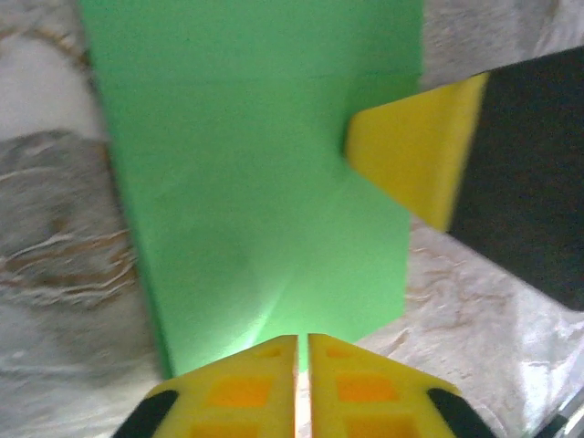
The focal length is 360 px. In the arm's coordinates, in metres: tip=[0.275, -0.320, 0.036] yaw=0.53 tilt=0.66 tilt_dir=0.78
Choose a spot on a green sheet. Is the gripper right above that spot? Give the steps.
Green sheet: pixel (265, 241)
Spot straight below the gripper: (262, 320)
Gap right in the picture ≈ 0.002 m
Gap up in the picture ≈ 0.025 m
Picture right, in the arm's axes = (cos(yaw), sin(yaw)) = (cos(0.53), sin(0.53)) = (0.863, 0.506)
Picture up, in the arm's axes = (-sin(yaw), cos(yaw)) = (-0.506, 0.863)
Move = gap right · picture right + gap up · picture up = 0.002 · (0.863, 0.506) + 0.025 · (-0.506, 0.863) = (-0.011, 0.023) m
Goal = tip + move = (0.275, -0.320) + (-0.011, 0.023) = (0.264, -0.297) m
Distance to move = √((-0.011)² + 0.023²) = 0.025 m
Lined up (within 0.02 m)? 0.025 ≥ 0.02, so no
